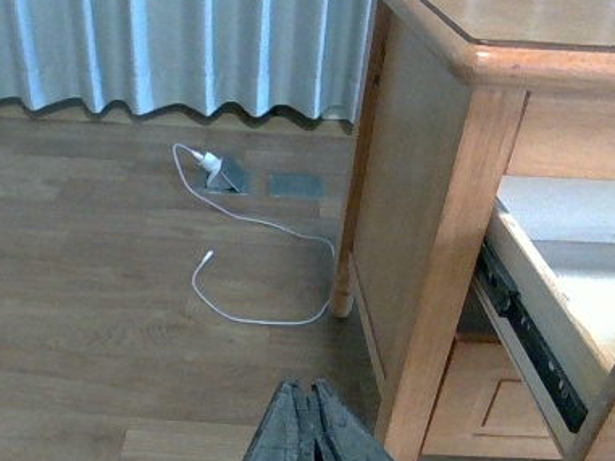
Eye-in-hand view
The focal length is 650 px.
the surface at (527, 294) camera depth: 18.0 inches
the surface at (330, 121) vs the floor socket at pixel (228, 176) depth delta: 15.1 inches
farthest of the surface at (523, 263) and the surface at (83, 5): The surface at (83, 5)
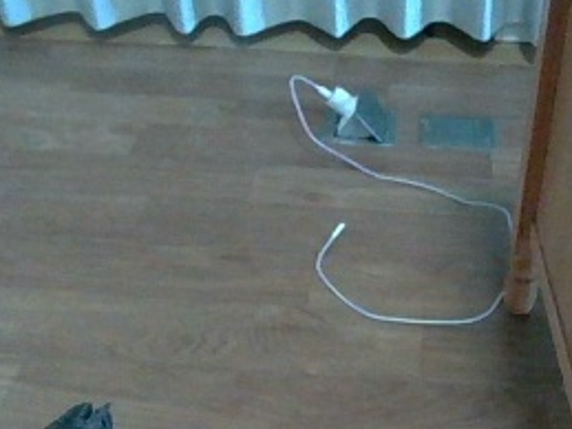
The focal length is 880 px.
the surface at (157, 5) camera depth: 68.3 inches
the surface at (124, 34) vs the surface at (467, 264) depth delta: 27.6 inches
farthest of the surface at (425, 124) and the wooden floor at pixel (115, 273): The surface at (425, 124)
